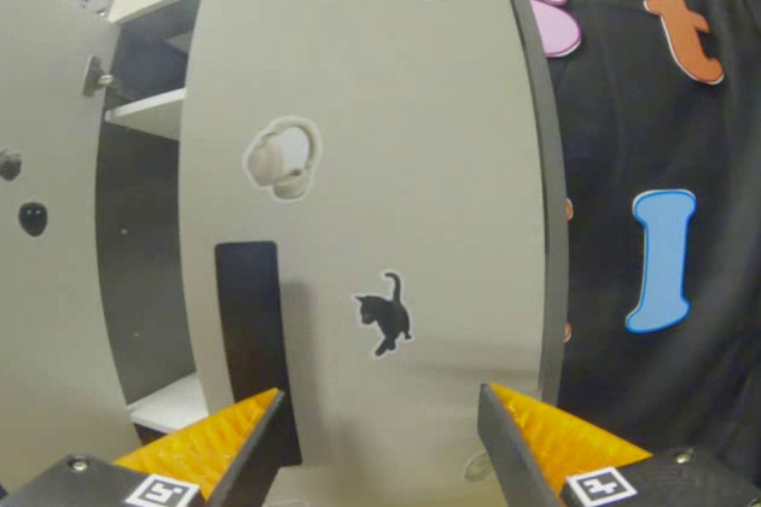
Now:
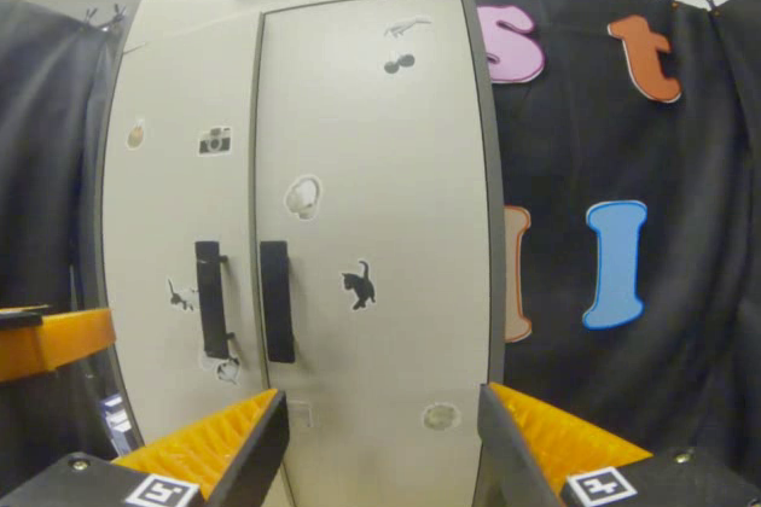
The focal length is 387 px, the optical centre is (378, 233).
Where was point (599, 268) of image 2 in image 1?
[645, 265]
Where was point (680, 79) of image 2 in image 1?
[722, 60]
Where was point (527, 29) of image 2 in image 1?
[559, 1]
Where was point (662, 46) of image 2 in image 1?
[700, 25]
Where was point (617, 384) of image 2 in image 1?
[659, 393]
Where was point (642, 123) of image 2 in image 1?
[685, 106]
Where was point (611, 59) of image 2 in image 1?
[651, 36]
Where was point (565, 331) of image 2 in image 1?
[607, 335]
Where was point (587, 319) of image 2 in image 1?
[631, 321]
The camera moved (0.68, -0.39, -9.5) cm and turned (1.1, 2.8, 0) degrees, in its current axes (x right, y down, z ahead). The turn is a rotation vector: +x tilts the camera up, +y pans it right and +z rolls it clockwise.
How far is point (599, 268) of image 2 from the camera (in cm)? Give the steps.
Same point in image 1: (645, 265)
Lens distortion: too large to triangulate
Depth by eye ≈ 73.3 cm
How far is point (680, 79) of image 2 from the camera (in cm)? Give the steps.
Same point in image 1: (722, 60)
Lens distortion: too large to triangulate
Depth by eye ≈ 68.5 cm
